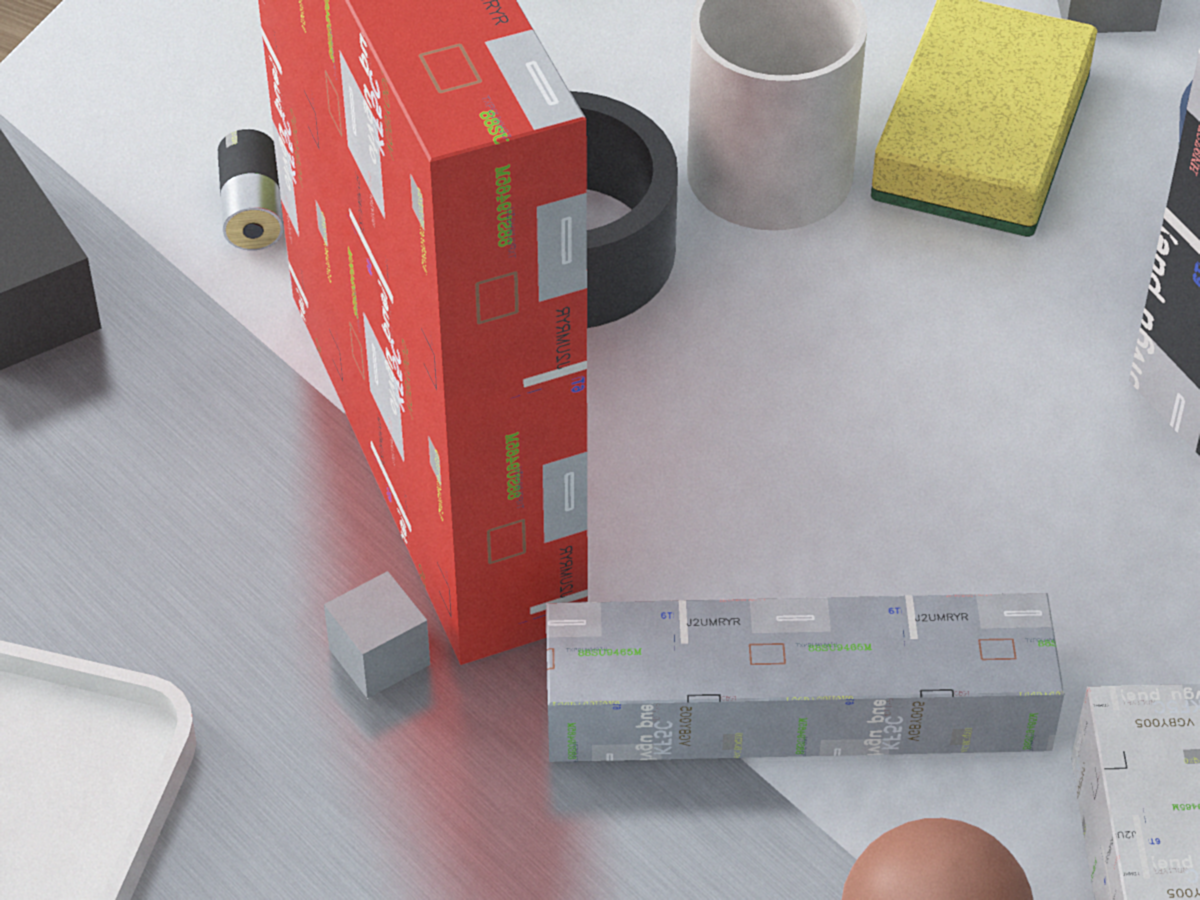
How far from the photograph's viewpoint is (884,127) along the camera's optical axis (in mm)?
1238

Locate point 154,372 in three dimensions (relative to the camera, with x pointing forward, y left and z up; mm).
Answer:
(1180, 185, 32)

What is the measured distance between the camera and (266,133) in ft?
4.184

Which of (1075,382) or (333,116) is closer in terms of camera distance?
(333,116)

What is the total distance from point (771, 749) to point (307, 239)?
0.910 feet

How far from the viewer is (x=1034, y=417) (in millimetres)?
1165

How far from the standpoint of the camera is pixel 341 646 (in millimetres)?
1071

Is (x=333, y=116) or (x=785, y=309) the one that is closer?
(x=333, y=116)

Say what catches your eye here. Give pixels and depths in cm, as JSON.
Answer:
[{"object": "battery", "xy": [249, 190], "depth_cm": 121.4}, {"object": "box", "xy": [446, 285], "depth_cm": 92.5}]

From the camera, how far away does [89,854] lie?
40.31 inches

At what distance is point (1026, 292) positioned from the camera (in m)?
1.211

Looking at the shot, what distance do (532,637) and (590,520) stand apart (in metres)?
0.065

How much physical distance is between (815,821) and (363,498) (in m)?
0.231

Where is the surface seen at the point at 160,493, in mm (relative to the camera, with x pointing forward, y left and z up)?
(1138, 176, -17)

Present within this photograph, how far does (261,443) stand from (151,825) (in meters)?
0.194

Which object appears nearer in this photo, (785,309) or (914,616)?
(914,616)

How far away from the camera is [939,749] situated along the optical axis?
1.053 metres

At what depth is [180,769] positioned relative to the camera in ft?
3.419
